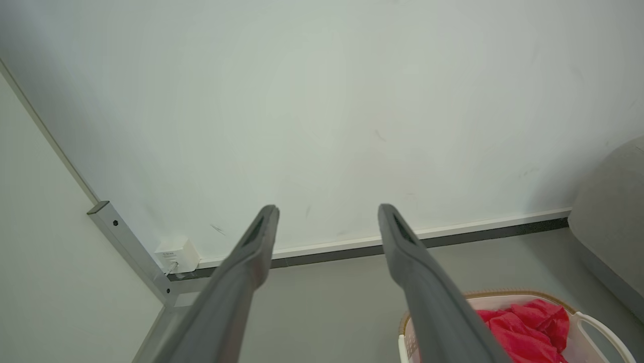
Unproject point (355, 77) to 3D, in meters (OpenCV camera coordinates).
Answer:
(0.069, -0.235, 0.506)

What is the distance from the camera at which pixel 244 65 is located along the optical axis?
496 mm

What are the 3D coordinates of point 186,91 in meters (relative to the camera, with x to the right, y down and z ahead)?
(-0.293, -0.214, 0.522)

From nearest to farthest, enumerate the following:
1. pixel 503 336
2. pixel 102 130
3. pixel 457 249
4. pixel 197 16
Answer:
pixel 503 336
pixel 197 16
pixel 102 130
pixel 457 249

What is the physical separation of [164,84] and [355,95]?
410mm

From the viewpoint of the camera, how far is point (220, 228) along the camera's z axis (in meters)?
0.71

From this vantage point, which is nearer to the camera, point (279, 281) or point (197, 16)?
point (197, 16)

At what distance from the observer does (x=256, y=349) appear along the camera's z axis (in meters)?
0.58

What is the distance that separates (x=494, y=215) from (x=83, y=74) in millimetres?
1071

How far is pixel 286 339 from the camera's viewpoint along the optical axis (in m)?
0.59

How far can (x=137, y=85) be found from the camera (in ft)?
1.69

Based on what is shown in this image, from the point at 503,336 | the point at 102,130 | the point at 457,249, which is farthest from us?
the point at 457,249

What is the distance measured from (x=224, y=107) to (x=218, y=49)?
4.49 inches

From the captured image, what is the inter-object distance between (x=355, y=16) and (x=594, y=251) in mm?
698

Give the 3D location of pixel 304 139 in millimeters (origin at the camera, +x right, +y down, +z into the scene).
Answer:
(-43, -120, 575)

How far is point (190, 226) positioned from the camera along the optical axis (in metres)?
0.71

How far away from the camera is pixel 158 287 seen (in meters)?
0.60

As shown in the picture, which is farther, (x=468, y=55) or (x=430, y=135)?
(x=430, y=135)

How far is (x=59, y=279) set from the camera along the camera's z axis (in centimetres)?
41.4

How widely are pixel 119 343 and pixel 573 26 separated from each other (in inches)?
44.46

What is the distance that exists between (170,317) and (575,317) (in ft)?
2.85

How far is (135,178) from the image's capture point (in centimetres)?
63.1

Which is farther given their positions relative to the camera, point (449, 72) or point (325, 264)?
point (325, 264)
